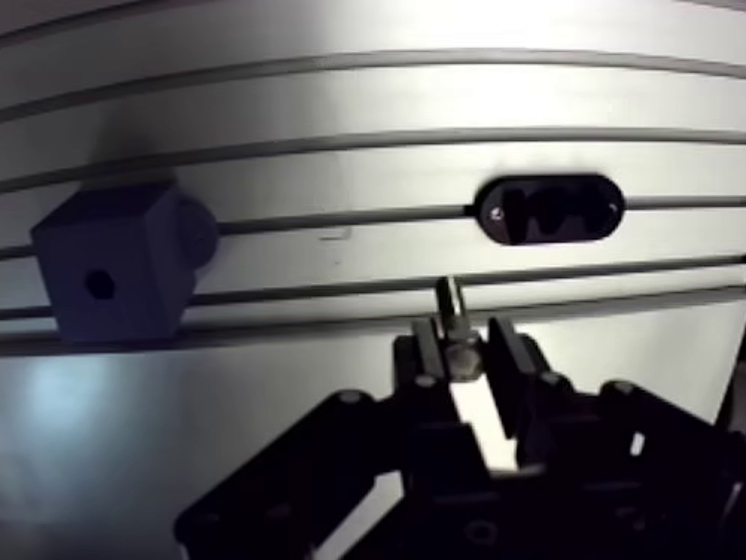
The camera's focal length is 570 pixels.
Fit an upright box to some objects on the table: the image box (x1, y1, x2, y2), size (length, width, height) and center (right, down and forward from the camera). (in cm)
purple plastic block: [31, 185, 217, 343]; [9.3, 7.8, 6.7]; [-14.5, -1.6, 32.5] cm
black oval plastic part: [474, 174, 625, 246]; [9.8, 4.1, 3.6]; [11.5, -4.4, 34.8] cm

